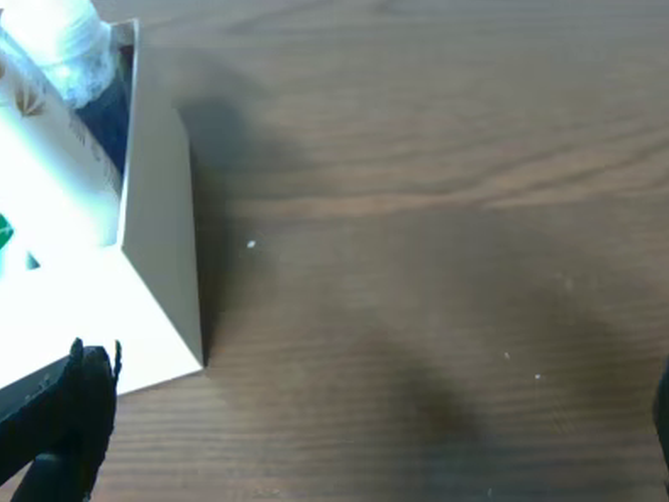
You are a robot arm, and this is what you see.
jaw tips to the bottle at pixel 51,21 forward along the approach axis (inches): 7.5
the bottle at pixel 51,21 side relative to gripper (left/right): left
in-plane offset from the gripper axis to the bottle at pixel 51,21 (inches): left 6.1; up 1.5
